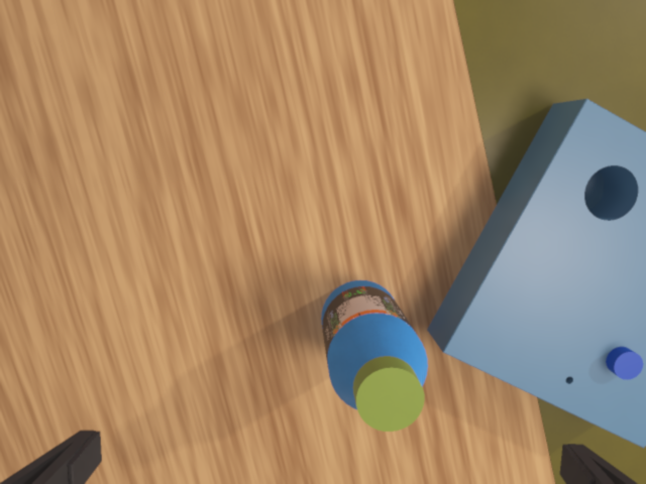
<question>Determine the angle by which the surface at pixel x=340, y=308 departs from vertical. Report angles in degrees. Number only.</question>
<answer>0</answer>
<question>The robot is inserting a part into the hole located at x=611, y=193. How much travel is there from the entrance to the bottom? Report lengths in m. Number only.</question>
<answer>0.03</answer>
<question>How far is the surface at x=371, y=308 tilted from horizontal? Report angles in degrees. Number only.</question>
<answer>90</answer>
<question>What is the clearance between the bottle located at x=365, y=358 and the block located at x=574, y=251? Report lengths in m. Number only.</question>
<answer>0.02</answer>
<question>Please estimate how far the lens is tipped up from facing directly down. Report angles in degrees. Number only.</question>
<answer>11</answer>
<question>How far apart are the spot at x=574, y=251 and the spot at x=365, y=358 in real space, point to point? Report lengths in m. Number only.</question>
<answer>0.14</answer>
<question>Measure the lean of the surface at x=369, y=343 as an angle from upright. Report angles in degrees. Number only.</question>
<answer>28</answer>
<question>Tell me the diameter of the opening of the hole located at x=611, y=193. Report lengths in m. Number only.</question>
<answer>0.03</answer>
